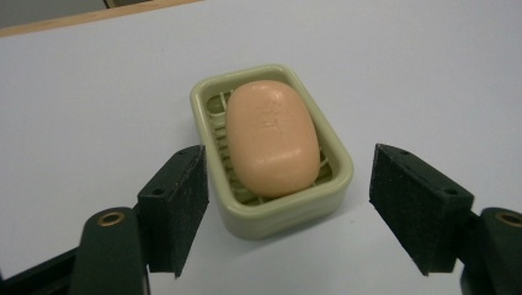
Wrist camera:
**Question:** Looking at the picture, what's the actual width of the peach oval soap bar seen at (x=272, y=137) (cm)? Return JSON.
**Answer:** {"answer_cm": 5.6}

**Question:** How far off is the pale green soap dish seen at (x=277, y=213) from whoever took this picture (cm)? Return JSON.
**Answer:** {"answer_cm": 14.8}

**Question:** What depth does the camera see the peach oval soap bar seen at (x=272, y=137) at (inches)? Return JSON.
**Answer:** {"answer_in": 6.3}

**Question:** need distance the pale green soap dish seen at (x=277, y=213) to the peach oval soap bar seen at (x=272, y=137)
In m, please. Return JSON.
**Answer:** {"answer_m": 0.044}

